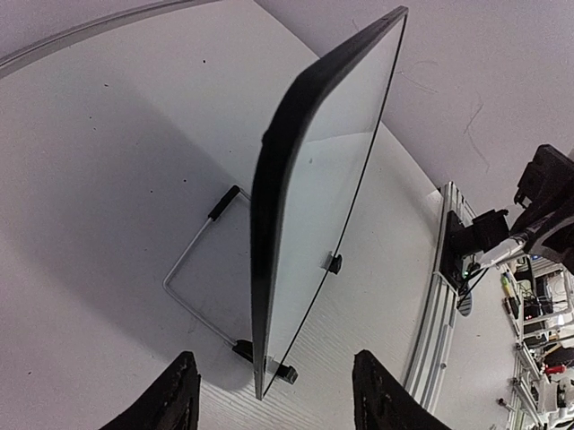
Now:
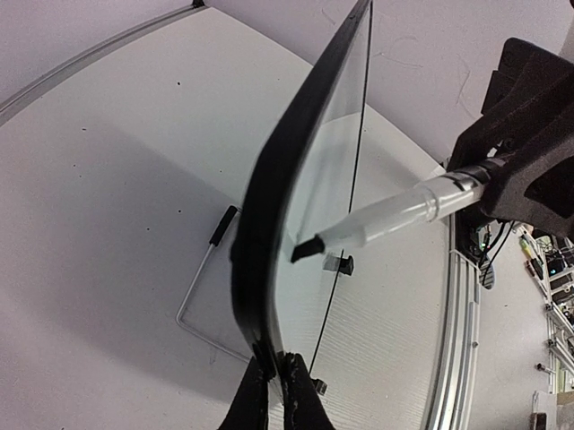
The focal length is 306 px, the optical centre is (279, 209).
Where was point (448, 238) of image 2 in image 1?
[434, 260]
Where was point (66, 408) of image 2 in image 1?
[37, 352]
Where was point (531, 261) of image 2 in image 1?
[509, 299]
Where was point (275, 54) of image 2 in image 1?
[300, 53]
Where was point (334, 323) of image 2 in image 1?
[313, 318]
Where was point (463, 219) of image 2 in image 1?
[451, 244]
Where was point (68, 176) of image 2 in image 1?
[82, 127]
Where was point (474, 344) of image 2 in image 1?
[443, 365]
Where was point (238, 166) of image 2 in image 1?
[247, 150]
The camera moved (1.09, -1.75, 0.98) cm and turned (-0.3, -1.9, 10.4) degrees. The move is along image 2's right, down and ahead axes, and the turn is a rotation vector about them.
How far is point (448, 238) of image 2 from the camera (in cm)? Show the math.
In image 1: (434, 260)
Lens distortion: too large to triangulate
Depth by eye: about 54.6 cm
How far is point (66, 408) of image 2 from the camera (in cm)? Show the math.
In image 1: (37, 352)
Lens distortion: too large to triangulate
Depth by eye: about 18.7 cm
